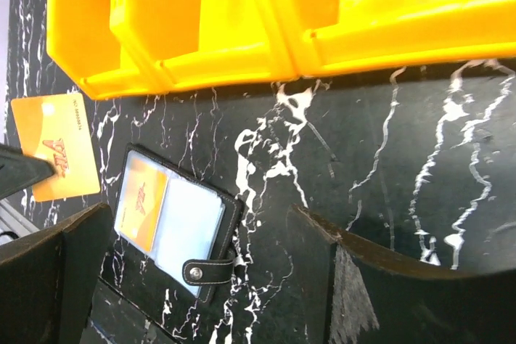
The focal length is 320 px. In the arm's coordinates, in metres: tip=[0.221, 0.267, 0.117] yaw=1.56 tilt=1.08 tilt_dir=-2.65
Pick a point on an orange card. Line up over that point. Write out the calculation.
Orange card: pixel (48, 115)
Where the gripper would land: (296, 197)
Offset right in the image ≈ -0.160 m
Offset up in the image ≈ 0.065 m
Image right, in the arm's axes = (cos(yaw), sin(yaw)) = (cos(1.56), sin(1.56)) = (0.011, 1.000)
Image up, in the arm's axes = (-sin(yaw), cos(yaw)) = (-1.000, 0.011)
Move = offset right × image right + offset up × image up = -0.160 × (0.011, 1.000) + 0.065 × (-1.000, 0.011) = (-0.067, -0.159) m
Goal = tip + move = (0.221, 0.267) + (-0.067, -0.159) = (0.154, 0.108) m
Length of the move = √((-0.067)² + (-0.159)²) = 0.173 m
Already lined up (within 0.02 m)? 0.173 ≥ 0.02, so no
